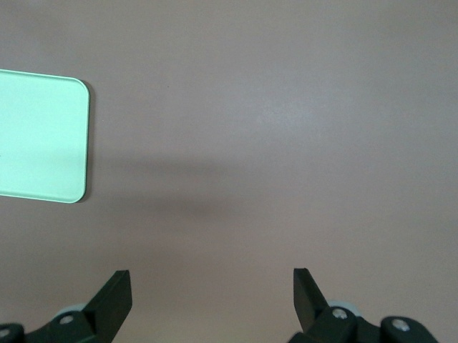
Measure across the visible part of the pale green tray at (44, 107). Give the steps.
Physical size ≈ 26.6 cm
Edges: (39, 199), (45, 75)
Size in pixels = √((45 − 39)² + (199 − 75)²) = 124 px
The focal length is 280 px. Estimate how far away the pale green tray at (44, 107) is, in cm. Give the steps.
Distance from the camera = focal length × physical size ÷ size in pixels = 280 × 26.6 ÷ 124 = 60.1 cm
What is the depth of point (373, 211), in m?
0.598
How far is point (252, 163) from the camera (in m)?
0.589
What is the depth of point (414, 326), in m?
0.093
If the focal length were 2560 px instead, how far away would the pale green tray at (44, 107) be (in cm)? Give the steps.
Distance from the camera = focal length × physical size ÷ size in pixels = 2560 × 26.6 ÷ 124 = 549.2 cm
